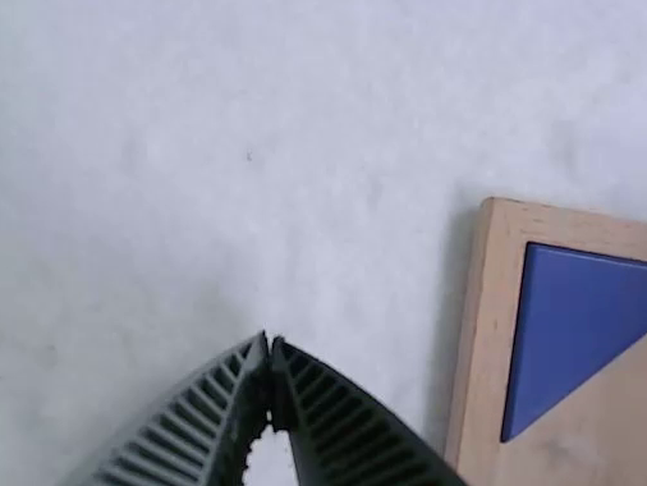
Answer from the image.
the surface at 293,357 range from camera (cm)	11.6
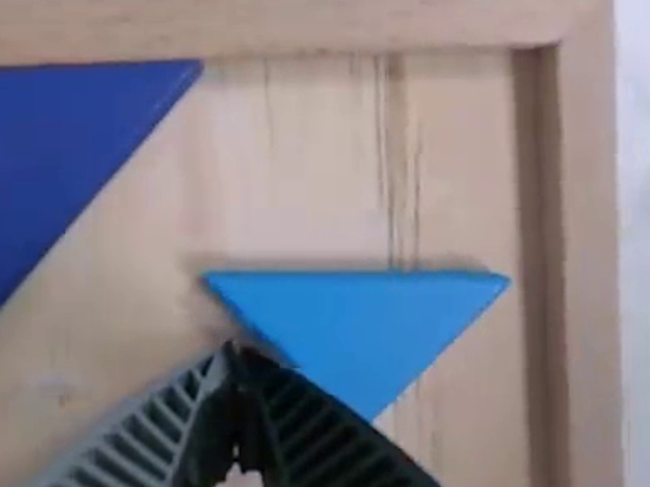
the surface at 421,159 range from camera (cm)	12.4
